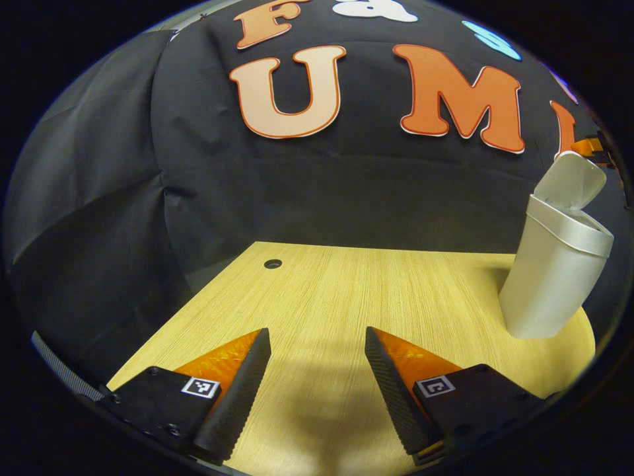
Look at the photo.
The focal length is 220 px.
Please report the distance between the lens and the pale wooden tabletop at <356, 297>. 0.449 m
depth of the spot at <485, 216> 0.474 m
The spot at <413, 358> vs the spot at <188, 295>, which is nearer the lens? The spot at <413, 358>
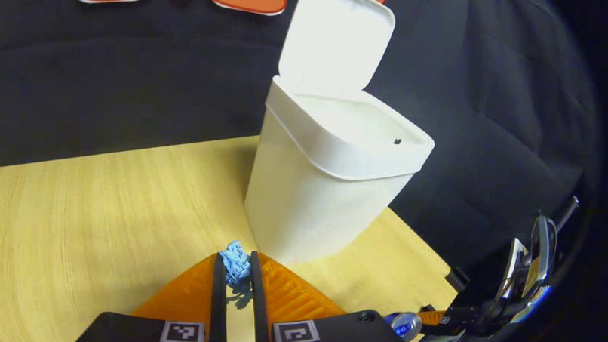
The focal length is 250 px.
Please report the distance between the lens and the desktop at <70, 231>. 0.250 m
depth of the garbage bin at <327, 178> 0.258 m
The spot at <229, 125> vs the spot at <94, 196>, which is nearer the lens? The spot at <94, 196>
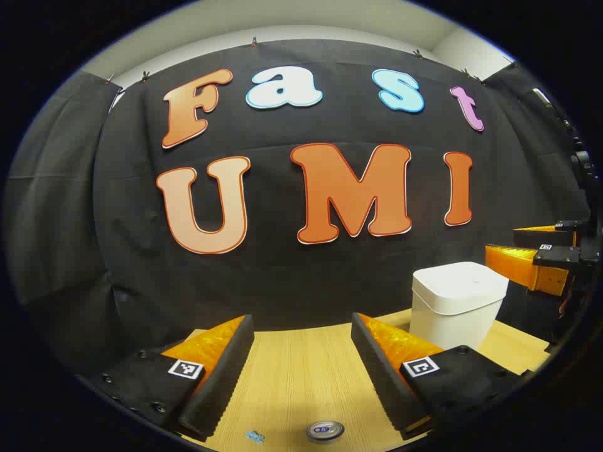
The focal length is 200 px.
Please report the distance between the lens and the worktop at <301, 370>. 0.376 m
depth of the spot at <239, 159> 0.505 m
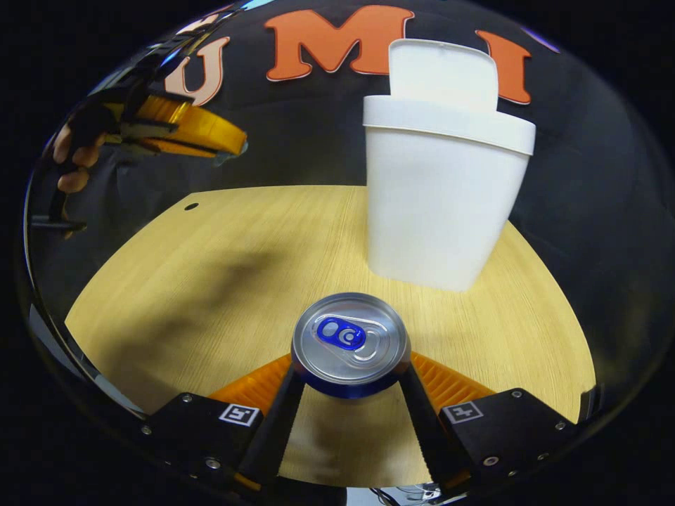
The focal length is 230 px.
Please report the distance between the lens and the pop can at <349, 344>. 0.098 m
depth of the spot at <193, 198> 0.696 m
